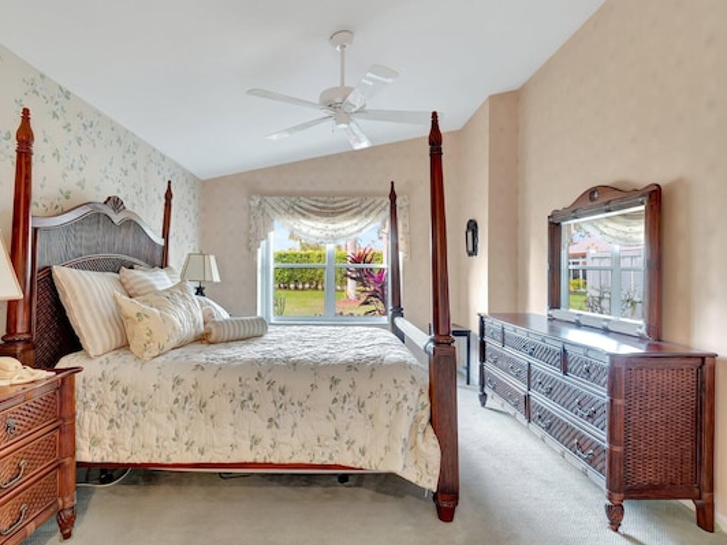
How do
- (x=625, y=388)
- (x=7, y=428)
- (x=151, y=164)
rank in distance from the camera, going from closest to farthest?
(x=7, y=428), (x=625, y=388), (x=151, y=164)

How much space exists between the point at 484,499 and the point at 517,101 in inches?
137

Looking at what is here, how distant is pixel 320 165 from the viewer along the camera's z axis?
505 centimetres

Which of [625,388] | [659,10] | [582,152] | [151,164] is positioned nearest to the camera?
[625,388]

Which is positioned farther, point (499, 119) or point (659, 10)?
point (499, 119)

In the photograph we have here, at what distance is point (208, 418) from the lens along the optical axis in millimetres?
2030

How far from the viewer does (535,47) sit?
3.31m

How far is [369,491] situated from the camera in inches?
88.9

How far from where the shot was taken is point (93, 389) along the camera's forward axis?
201cm

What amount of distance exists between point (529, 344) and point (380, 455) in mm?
1397

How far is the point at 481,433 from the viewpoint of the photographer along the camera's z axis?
10.2ft

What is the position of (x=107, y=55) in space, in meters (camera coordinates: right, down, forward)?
(-1.42, -1.20, 2.27)

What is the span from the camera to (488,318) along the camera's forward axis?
3566 mm

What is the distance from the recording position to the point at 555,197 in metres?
3.47

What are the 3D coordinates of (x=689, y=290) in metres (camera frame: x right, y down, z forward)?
(1.66, 0.09, 2.25)

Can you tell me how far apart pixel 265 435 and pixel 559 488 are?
164 cm

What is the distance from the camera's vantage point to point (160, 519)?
1.95 m

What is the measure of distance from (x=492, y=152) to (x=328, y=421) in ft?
10.3

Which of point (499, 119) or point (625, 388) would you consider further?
point (499, 119)

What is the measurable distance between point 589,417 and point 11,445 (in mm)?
2579

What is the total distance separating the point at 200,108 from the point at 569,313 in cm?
313

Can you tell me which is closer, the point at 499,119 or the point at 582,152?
the point at 582,152

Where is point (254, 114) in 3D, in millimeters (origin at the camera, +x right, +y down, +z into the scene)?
(-893, -1291, 3404)
